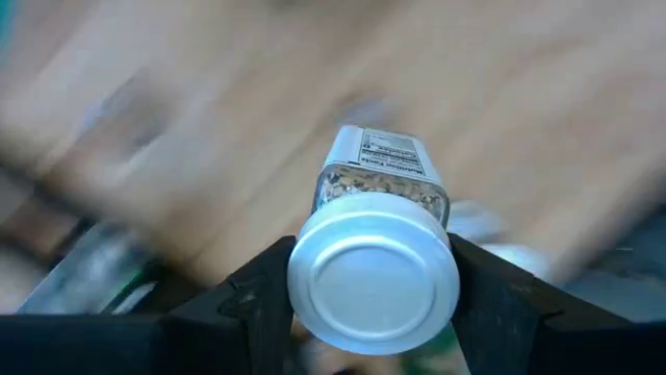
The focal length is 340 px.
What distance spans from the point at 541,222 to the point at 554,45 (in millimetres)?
206

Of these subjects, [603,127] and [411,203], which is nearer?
[411,203]

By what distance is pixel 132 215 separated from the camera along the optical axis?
0.30 metres

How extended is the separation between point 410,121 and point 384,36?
8.2cm

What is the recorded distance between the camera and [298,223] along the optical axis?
0.34 meters

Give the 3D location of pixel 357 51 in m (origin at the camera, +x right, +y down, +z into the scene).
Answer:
(0.019, -0.122, 0.296)

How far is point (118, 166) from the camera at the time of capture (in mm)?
279

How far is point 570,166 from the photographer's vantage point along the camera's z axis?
1.312 ft

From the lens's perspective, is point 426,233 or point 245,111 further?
point 245,111

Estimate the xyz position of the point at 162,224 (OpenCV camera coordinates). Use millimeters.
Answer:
(-157, 31, 305)

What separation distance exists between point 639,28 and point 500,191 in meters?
0.23

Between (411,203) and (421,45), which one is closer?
(411,203)

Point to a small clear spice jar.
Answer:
[377, 198]

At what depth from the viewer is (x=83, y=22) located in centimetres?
24.2

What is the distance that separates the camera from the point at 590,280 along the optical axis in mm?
439

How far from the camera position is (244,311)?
60 millimetres

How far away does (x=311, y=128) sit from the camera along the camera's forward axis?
30.9 cm

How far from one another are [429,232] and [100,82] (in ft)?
0.94
